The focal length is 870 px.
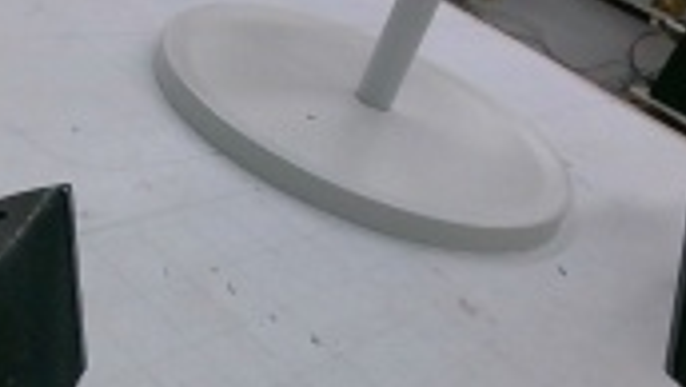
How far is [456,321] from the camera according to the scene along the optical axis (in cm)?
29.9

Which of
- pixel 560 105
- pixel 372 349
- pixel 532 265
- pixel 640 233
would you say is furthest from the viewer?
pixel 560 105

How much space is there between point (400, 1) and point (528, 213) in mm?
112

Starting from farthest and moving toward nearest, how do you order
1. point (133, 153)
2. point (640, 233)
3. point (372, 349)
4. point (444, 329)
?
1. point (640, 233)
2. point (133, 153)
3. point (444, 329)
4. point (372, 349)

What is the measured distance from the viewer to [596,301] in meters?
0.357

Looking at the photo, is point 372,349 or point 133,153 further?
point 133,153

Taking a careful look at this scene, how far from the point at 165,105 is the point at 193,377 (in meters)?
0.166

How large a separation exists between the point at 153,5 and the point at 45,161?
0.201 metres

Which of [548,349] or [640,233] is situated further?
[640,233]

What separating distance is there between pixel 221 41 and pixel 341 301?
0.596 feet

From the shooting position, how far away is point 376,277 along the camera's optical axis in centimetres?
30.3

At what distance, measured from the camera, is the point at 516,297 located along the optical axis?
0.332m

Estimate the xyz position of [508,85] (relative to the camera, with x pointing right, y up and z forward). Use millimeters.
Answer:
(113, 74, 601)

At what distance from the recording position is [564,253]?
1.262 ft

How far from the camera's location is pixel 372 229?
0.333 m

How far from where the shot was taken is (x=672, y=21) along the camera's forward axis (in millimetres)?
4407

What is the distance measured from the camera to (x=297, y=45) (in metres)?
0.452

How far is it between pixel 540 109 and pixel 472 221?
251mm

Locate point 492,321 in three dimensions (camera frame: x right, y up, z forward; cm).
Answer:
(5.2, -4.5, 30.9)

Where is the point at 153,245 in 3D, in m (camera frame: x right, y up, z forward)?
(-0.059, -0.016, 0.268)

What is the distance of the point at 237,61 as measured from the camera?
40.0cm

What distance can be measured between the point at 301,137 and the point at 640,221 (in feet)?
0.680
